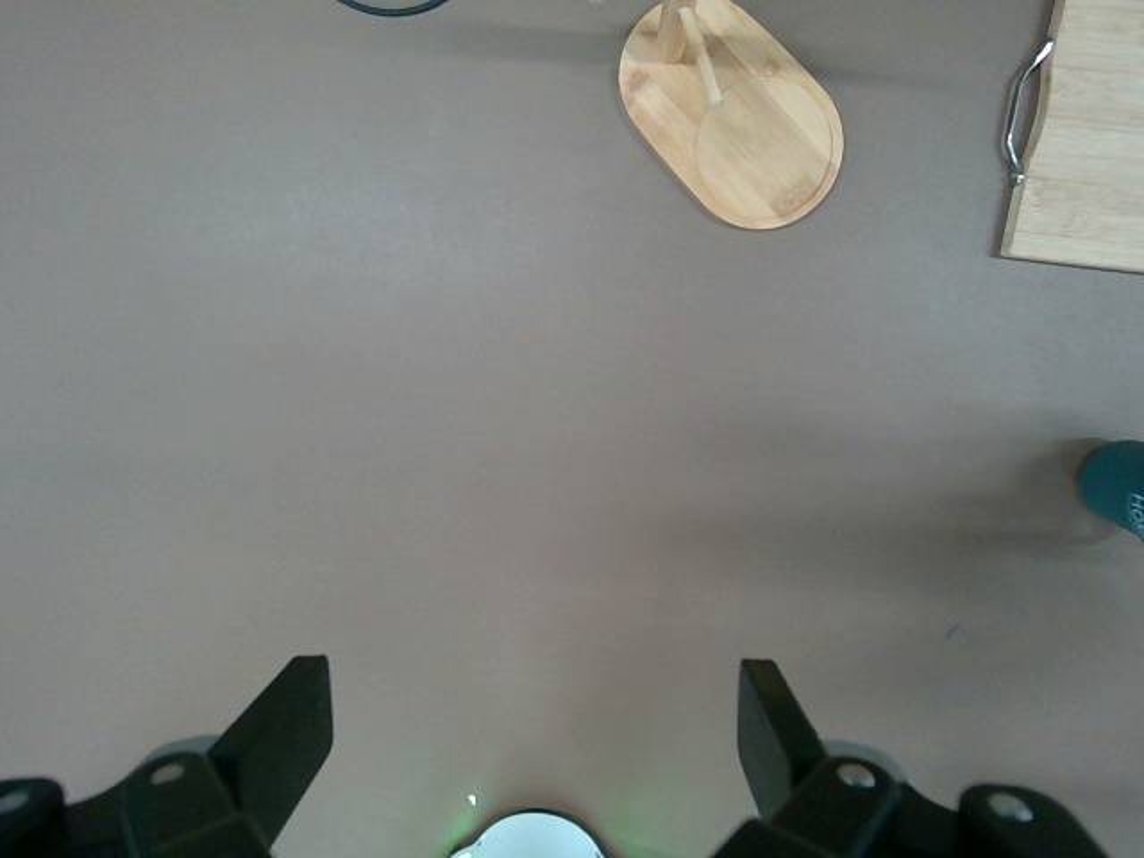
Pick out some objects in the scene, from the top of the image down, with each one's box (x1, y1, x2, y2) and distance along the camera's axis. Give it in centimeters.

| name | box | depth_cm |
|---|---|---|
| wooden oval stand | [618, 0, 844, 229] | 59.8 |
| wooden tray | [1001, 0, 1144, 272] | 59.2 |

